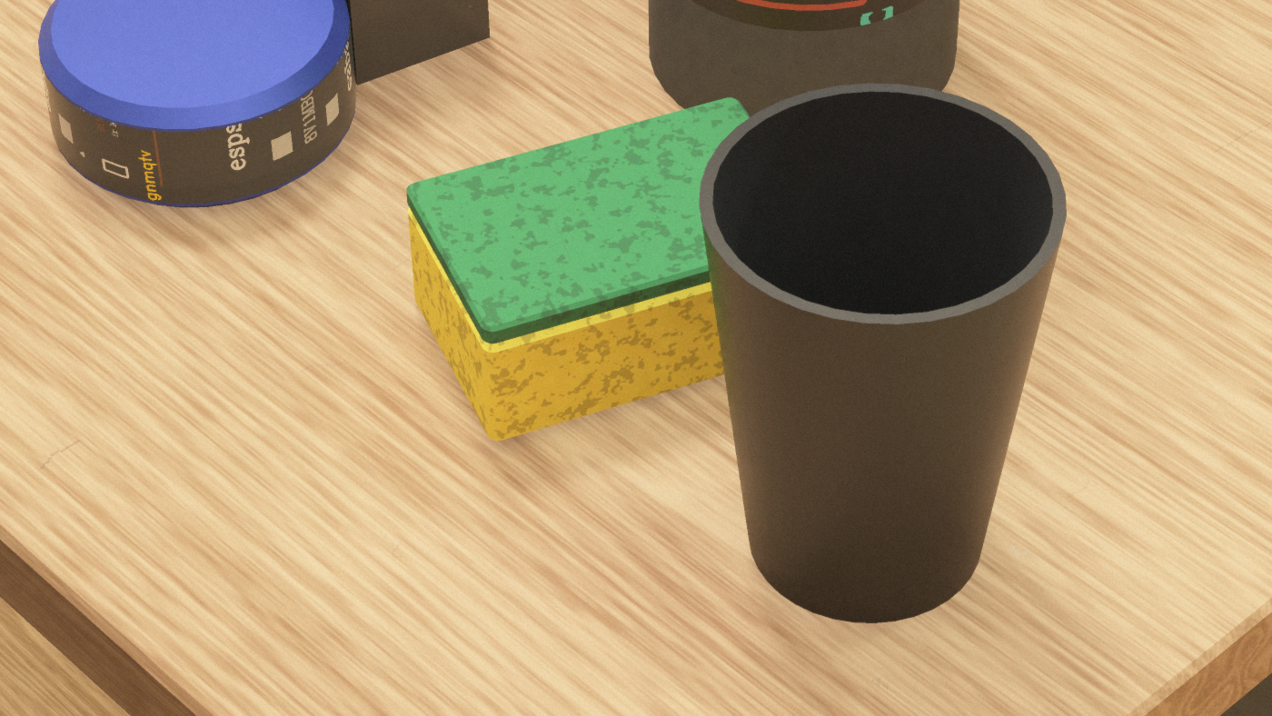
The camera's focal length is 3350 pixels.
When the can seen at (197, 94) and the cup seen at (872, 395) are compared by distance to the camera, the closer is the cup.
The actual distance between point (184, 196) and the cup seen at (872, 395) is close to twenty-five centimetres.
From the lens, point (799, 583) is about seventy-nine centimetres away.
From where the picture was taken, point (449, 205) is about eighty-five centimetres away.
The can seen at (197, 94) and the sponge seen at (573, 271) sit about thirteen centimetres from each other.
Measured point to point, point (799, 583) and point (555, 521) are seven centimetres apart.
